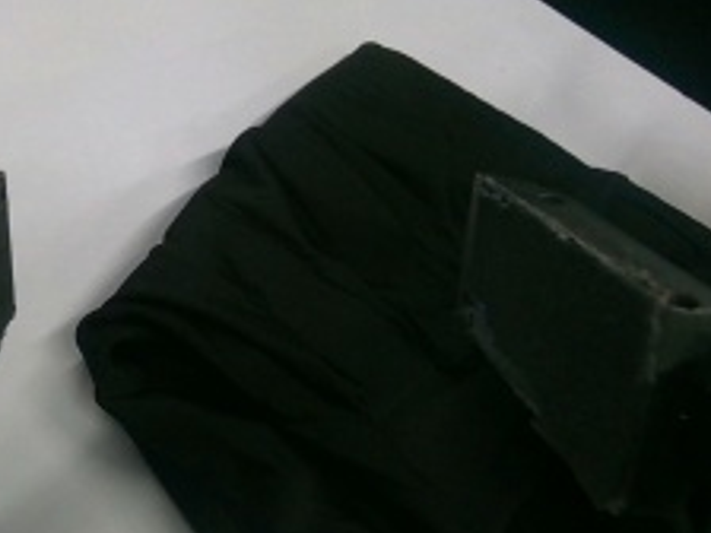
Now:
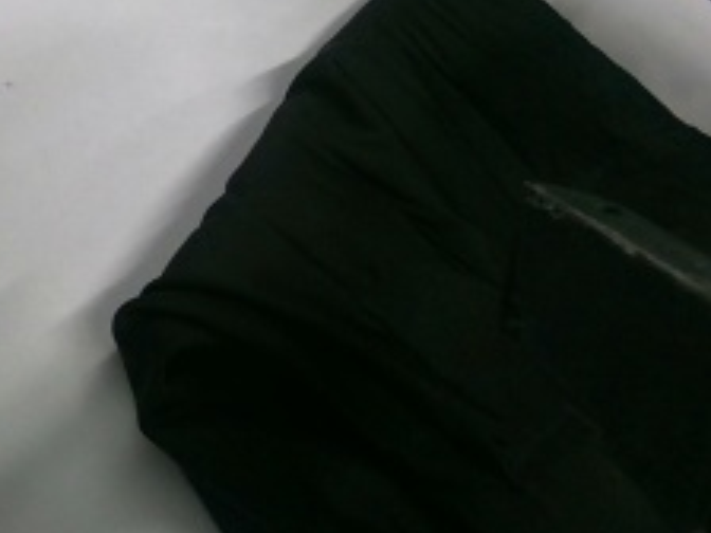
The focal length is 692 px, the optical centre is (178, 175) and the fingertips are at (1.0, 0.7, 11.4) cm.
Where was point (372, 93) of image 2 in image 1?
[284, 165]
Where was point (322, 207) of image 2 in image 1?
[238, 251]
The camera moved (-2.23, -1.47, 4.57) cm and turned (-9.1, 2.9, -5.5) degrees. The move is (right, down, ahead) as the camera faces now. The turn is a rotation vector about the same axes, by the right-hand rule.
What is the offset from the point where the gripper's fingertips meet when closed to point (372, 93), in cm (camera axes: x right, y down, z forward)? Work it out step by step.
Same point in image 1: (284, 165)
Lens distortion: small
Without the rotation = (284, 165) rotated by (9.1, -2.9, 5.5) degrees = (255, 63)
Parallax in x = 255 − 372 = -117 px
Pixels from centre = 255 − 178 = 77 px
Depth = (focal length × move right − pixels from centre × move ahead) ÷ parallax = (692 × (-2.23) − 77 × 4.57) ÷ (-117) = (-1543.16 − 351.89) ÷ (-117) = -1895.05 ÷ (-117) = 16.2 cm
Right of the camera = (x − centre x) × depth ÷ focal length = (372 − 178) × 16.2 ÷ 692 = 4.5 cm
Down from the camera = (y − centre y) × depth ÷ focal length = (93 − 175) × 16.2 ÷ 692 = -1.9 cm
Offset = (right, down, depth) − fingertips = (4.5, -1.9, 16.2) − (1.0, 0.7, 11.4) = (3.5, -2.6, 4.8) cm
Between the fingers? no
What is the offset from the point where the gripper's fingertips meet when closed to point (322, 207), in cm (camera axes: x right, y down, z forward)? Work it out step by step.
Same point in image 1: (238, 251)
Lens distortion: small
Without the rotation = (238, 251) rotated by (9.1, -2.9, 5.5) degrees = (200, 145)
Parallax in x = 200 − 322 = -122 px
Pixels from centre = 200 − 178 = 22 px
Depth = (focal length × move right − pixels from centre × move ahead) ÷ parallax = (692 × (-2.23) − 22 × 4.57) ÷ (-122) = (-1543.16 − 100.54) ÷ (-122) = -1643.7 ÷ (-122) = 13.5 cm
Right of the camera = (x − centre x) × depth ÷ focal length = (322 − 178) × 13.5 ÷ 692 = 2.8 cm
Down from the camera = (y − centre y) × depth ÷ focal length = (207 − 175) × 13.5 ÷ 692 = 0.6 cm
Offset = (right, down, depth) − fingertips = (2.8, 0.6, 13.5) − (1.0, 0.7, 11.4) = (1.8, -0.1, 2.1) cm
Between the fingers? no
